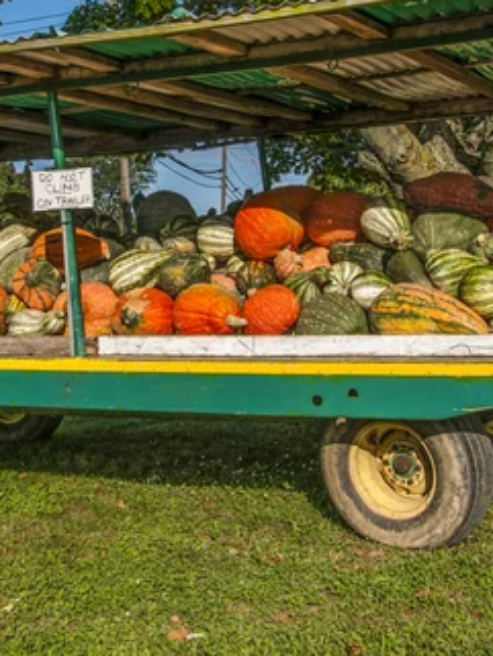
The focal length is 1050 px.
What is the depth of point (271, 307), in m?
5.816
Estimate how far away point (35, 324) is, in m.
6.422
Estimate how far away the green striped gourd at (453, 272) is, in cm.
587.3
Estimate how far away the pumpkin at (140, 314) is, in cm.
602.3
